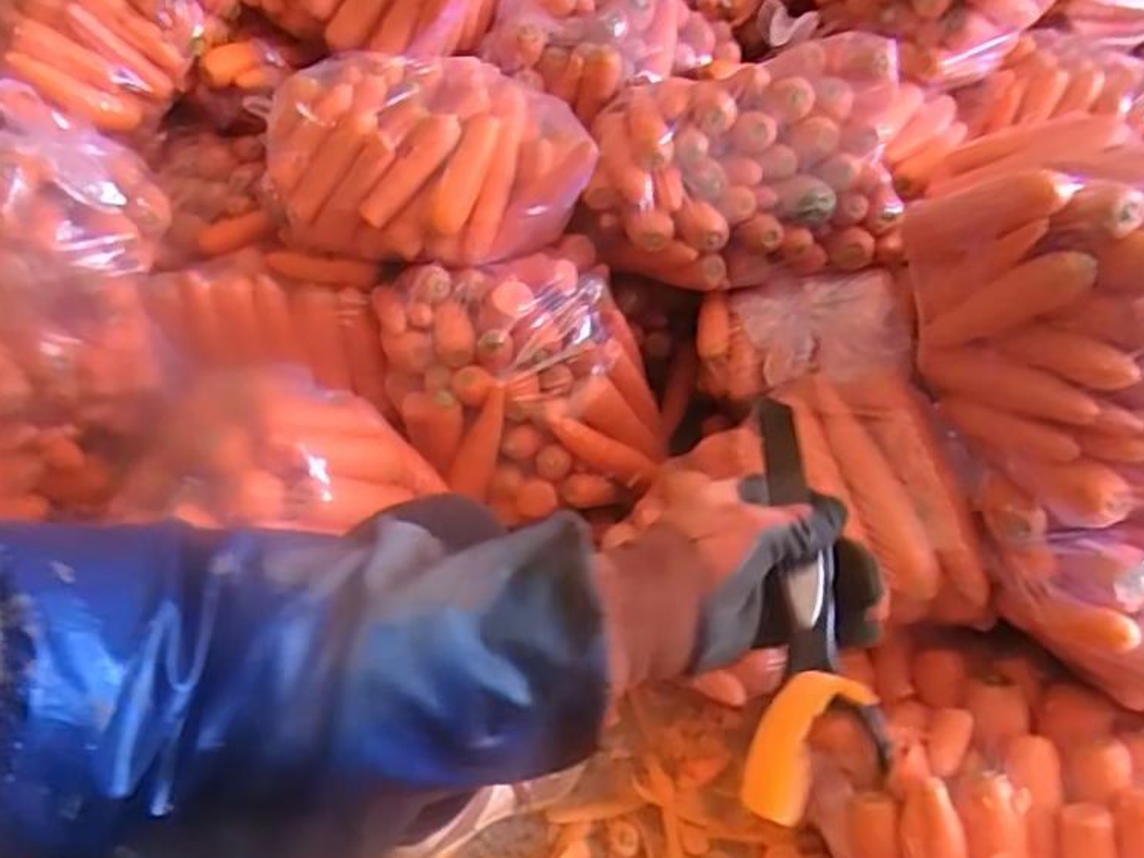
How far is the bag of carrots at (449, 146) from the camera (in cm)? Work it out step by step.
Endpoints: (265, 146), (593, 171)
Real size ≈ 37.9 cm
Size in pixels = √((593 − 265)² + (171 − 146)²) = 329 px
Focal length ≈ 910 px
Depth = focal length × real size ÷ size in pixels = 910 × 37.9 ÷ 329 = 104.8 cm
